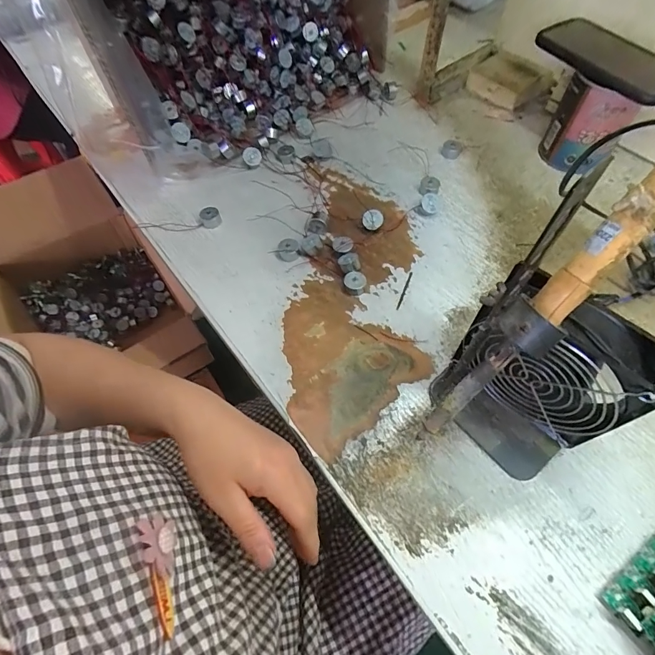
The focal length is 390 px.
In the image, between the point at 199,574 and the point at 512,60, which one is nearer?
the point at 199,574

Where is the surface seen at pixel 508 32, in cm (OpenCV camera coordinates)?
(26.5, -43.3, 56.7)

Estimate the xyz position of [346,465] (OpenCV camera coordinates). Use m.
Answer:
(0.016, 0.117, 0.329)

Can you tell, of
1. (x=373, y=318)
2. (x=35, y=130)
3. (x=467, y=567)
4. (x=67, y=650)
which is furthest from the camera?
(x=35, y=130)

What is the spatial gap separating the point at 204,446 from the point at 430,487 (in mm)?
183

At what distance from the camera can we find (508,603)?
0.277 meters

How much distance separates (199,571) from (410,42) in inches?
33.02

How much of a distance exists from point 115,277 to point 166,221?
453mm

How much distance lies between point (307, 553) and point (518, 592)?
6.10 inches

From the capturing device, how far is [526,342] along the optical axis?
0.724 ft

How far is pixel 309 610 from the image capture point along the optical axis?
403 mm

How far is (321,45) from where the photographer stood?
55.4 cm

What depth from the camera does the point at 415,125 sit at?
0.553 m

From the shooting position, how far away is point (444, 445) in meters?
0.335

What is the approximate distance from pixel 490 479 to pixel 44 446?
0.320 m

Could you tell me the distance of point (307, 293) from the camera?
1.381 feet

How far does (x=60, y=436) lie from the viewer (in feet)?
0.781

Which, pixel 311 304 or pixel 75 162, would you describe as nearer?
pixel 311 304

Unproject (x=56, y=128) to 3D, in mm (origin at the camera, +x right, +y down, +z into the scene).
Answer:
(-748, -548, 1069)

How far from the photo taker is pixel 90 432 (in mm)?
253

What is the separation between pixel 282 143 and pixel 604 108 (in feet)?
1.267

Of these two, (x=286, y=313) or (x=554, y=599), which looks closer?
(x=554, y=599)

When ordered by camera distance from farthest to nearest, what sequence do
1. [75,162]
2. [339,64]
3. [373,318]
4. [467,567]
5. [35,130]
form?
[35,130] > [75,162] > [339,64] > [373,318] > [467,567]
